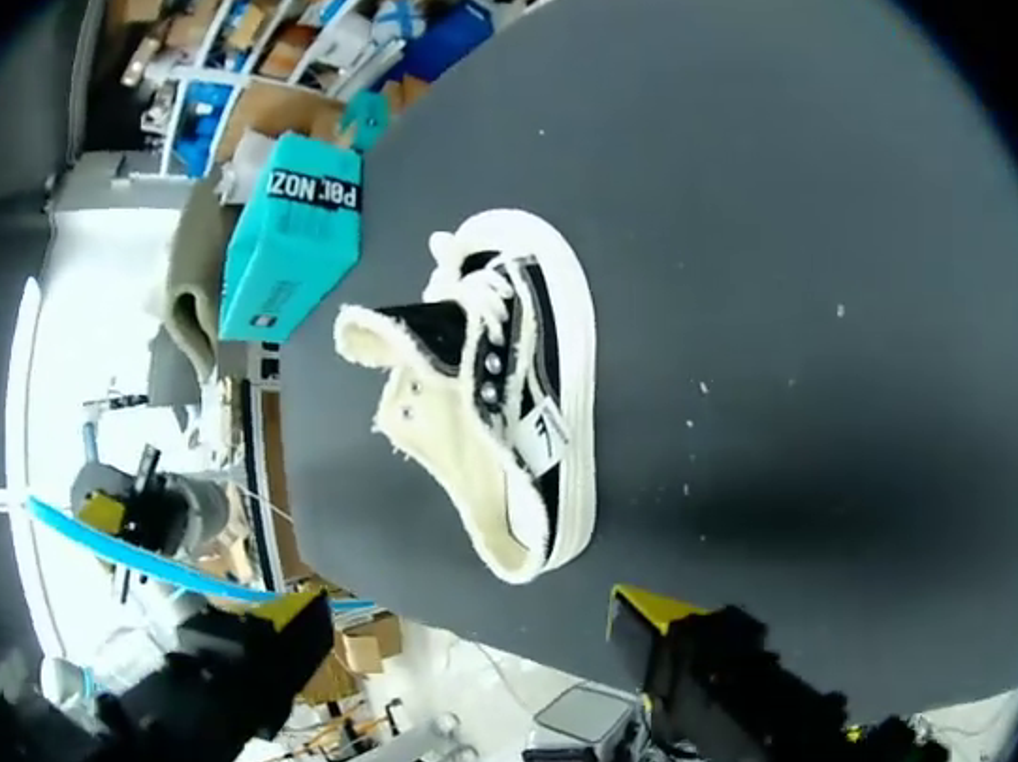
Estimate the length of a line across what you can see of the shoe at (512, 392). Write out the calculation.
Physical size ≈ 14.2 cm
Opposite edges: (396, 448), (593, 354)
Apparent size = sqrt((593 - 396)^2 + (448 - 354)^2) = 218 px
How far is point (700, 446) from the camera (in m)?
0.197
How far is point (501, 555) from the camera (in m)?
0.264
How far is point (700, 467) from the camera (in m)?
0.198
